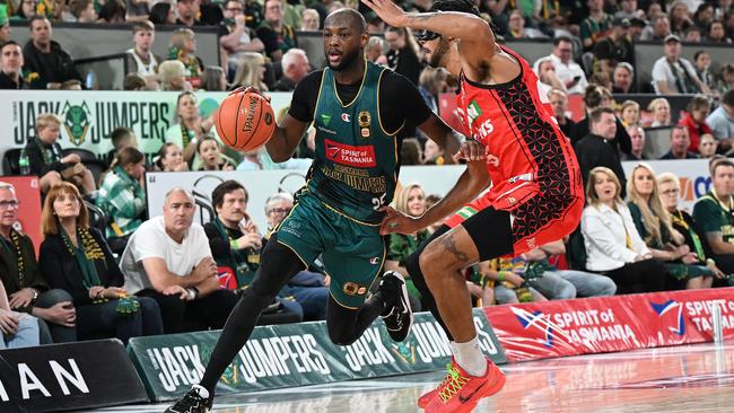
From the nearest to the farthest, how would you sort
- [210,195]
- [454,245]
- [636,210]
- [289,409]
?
1. [454,245]
2. [289,409]
3. [210,195]
4. [636,210]

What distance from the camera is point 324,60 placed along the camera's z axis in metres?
17.4

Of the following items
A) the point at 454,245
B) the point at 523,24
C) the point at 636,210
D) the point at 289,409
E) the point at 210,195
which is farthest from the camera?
the point at 523,24

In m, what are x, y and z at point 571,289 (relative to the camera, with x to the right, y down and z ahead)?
(2.15, 0.87, 13.16)

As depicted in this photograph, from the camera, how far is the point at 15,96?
1204 centimetres

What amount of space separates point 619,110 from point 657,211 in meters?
3.51

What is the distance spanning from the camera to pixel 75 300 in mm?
9867

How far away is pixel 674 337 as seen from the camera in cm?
1312

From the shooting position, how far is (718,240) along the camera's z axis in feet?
48.8

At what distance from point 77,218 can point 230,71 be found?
672 cm

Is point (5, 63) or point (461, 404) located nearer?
point (461, 404)

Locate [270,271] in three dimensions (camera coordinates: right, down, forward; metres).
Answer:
(-0.55, 0.37, 7.18)

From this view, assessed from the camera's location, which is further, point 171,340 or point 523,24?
point 523,24

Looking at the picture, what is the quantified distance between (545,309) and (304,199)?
16.9ft

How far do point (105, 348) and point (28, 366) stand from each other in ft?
2.24

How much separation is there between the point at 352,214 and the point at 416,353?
3.75 metres

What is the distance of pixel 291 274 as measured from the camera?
7320 mm

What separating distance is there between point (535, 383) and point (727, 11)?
59.1 feet

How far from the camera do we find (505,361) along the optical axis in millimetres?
11562

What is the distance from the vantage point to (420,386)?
9.62 meters

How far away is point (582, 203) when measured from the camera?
7207 millimetres

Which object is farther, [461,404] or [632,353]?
[632,353]

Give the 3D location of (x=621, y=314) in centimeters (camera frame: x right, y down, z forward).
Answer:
(260, 110, 1277)
